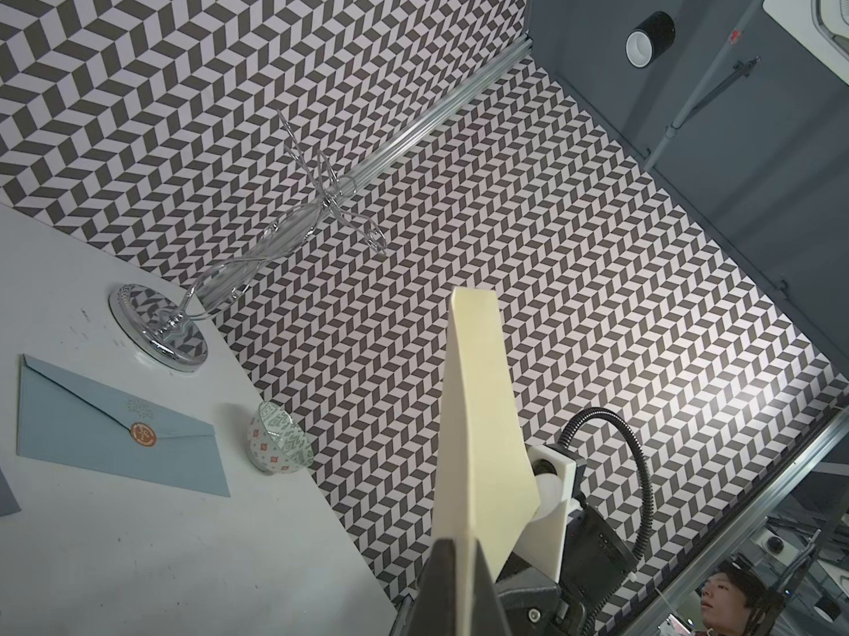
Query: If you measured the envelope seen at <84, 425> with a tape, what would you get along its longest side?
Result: Looks like 21.0 cm.
